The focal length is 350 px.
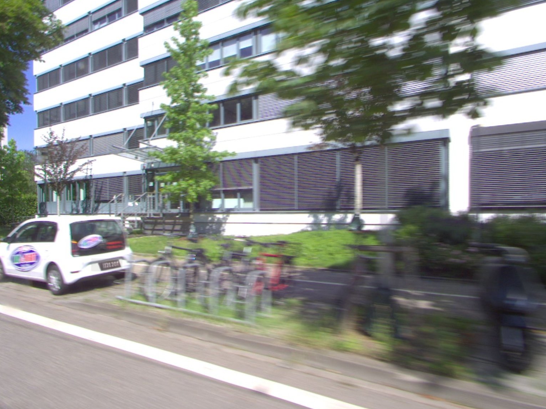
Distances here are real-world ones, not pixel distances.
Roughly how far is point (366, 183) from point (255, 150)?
18.4ft

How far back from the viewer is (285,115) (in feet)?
13.3

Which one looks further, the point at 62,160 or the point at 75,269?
the point at 62,160

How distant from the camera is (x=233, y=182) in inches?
730

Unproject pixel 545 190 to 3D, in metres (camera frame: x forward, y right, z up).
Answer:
(14.14, 10.54, 0.53)

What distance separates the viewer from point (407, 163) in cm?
1426

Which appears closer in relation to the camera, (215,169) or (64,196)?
(215,169)

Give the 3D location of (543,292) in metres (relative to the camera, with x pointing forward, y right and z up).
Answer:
(6.55, 4.88, -1.53)

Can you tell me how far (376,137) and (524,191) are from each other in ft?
40.5

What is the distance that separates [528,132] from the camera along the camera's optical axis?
1342cm

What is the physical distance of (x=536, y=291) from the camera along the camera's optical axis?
6.61 m

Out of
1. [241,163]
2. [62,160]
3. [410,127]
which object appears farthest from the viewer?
[62,160]

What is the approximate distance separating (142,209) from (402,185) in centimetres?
1502

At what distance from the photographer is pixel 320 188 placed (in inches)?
623

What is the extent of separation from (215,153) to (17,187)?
2130cm

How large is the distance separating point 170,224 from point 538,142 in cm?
1746

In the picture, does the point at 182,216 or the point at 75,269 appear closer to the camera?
the point at 75,269

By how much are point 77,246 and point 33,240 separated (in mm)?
1150

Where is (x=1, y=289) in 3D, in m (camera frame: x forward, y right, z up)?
(7.12, -5.71, -1.72)

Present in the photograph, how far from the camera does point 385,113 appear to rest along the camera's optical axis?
14.3 feet

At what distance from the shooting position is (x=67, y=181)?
2388 centimetres

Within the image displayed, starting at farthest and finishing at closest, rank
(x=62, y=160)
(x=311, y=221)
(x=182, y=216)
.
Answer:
(x=62, y=160) > (x=182, y=216) > (x=311, y=221)

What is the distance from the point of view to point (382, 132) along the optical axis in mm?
4239
